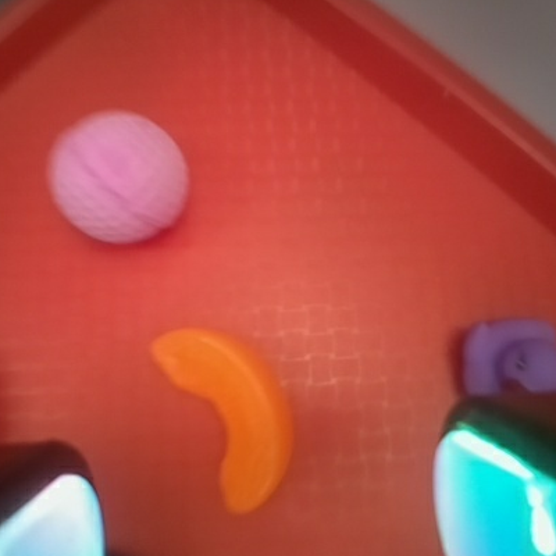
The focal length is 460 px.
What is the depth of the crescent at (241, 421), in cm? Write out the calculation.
Physical size ≈ 5.3 cm
Opposite edges: (195, 328), (275, 490)
Apparent size = √((275 - 195)² + (490 - 328)²) = 181 px
Depth = focal length × physical size / apparent size = 460 × 5.3 / 181 = 13.5 cm
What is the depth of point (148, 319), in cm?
15.0
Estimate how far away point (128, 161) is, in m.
0.125
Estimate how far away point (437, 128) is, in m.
0.164
